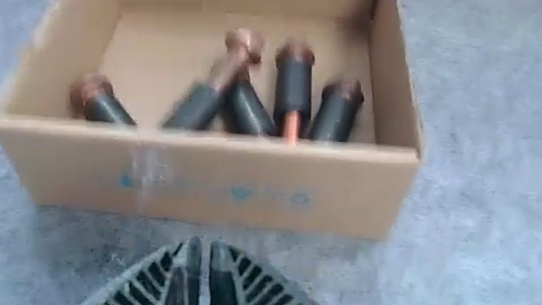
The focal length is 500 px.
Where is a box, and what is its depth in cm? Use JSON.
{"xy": [149, 3], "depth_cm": 30.3}
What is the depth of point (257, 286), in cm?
10.8
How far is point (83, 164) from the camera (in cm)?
18.9
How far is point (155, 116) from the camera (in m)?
0.251
